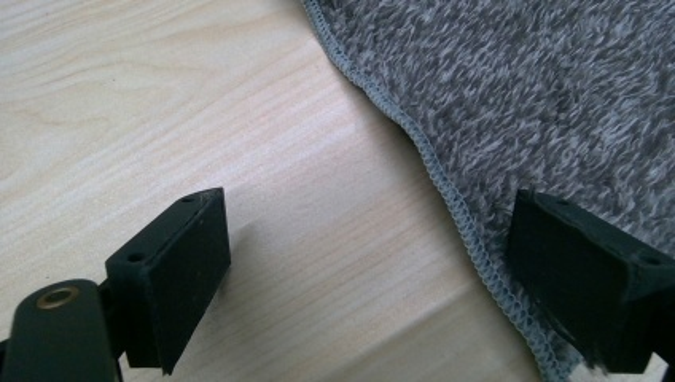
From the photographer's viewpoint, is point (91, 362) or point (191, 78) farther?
point (191, 78)

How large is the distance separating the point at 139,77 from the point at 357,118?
0.082 metres

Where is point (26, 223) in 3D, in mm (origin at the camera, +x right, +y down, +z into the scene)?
(-97, 10, 107)

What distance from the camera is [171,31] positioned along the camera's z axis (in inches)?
5.23

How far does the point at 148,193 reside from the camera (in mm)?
110

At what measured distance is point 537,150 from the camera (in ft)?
0.320

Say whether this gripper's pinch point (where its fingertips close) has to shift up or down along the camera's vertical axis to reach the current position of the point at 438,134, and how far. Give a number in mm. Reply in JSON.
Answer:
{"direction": "up", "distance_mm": 23}

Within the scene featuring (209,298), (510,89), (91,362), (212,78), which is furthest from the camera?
(212,78)

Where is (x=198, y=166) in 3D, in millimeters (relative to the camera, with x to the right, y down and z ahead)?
(-45, -8, 113)

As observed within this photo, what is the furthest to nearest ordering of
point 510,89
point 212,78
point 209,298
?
point 212,78, point 510,89, point 209,298

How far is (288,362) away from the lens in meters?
0.092

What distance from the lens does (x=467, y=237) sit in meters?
0.089

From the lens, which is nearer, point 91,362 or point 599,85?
point 91,362

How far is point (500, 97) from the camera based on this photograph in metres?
0.103

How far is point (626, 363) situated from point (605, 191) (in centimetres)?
4.8

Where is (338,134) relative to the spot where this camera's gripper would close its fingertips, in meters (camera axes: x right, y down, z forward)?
(-0.010, -0.025, 0.004)

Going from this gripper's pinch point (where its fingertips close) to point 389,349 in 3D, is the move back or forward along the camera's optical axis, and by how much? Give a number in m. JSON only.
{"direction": "back", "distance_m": 0.020}

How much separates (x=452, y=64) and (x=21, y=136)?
14.7 centimetres

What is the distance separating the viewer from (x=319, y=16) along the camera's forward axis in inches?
5.08

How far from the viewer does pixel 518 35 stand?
0.376 feet

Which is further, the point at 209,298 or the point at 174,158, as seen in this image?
the point at 174,158

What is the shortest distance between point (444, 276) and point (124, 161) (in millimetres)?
108

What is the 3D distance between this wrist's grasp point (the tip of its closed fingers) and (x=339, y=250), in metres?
0.018

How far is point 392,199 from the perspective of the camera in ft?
0.353

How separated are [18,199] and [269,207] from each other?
0.081 metres

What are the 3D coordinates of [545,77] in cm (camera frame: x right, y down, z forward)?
(6.5, -3.5, 10.7)
